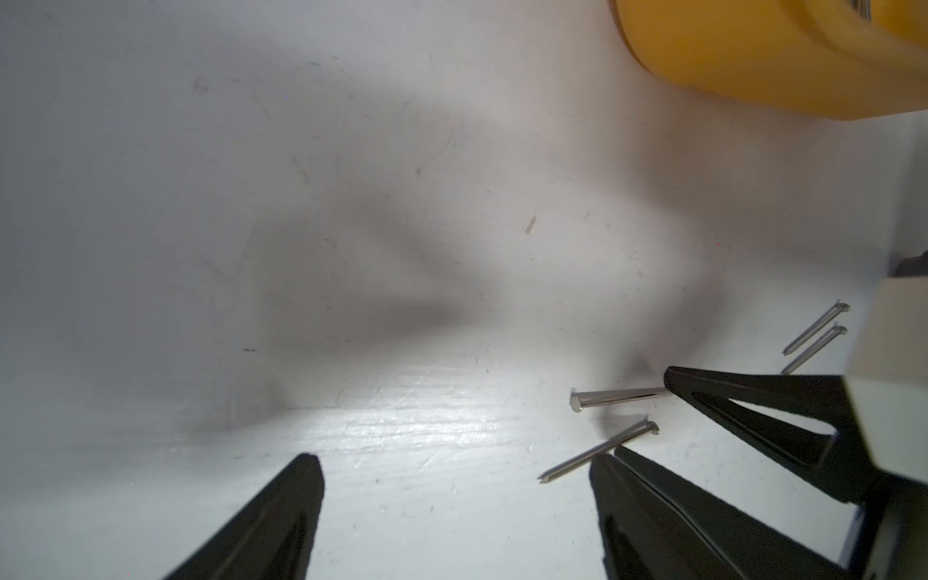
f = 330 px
How far past the fingertips, in the pointing direction, is the shallow yellow plastic tub seen at (x=794, y=55)? Answer in a sentence. It's 67 millimetres.
Compared with the jaws, is the shallow yellow plastic tub seen at (x=794, y=55) on the left or the right? Tell me briefly. Should be right.
image from the wrist: is it up or down to get on the shallow yellow plastic tub seen at (x=794, y=55)
Answer in a sentence. The gripper should go up.
